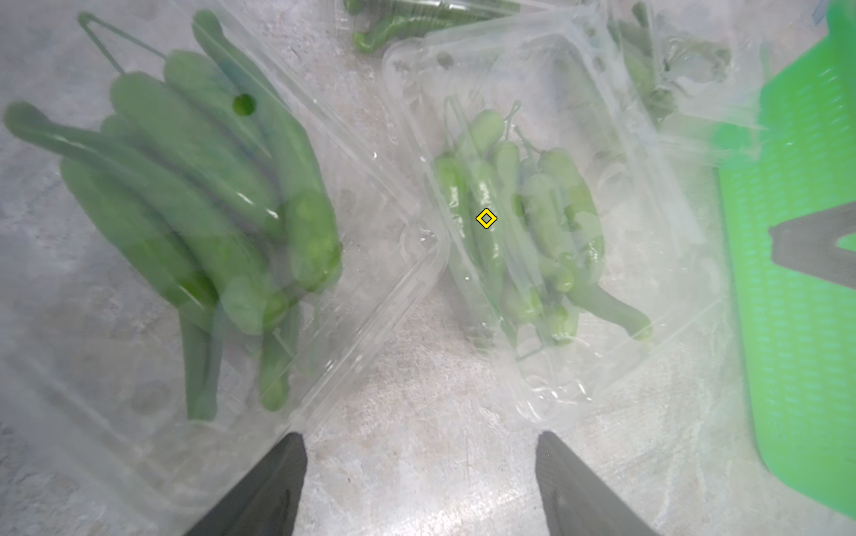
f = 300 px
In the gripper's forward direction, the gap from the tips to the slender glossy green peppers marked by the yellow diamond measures 4 inches.
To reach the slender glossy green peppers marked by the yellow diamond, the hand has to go right.
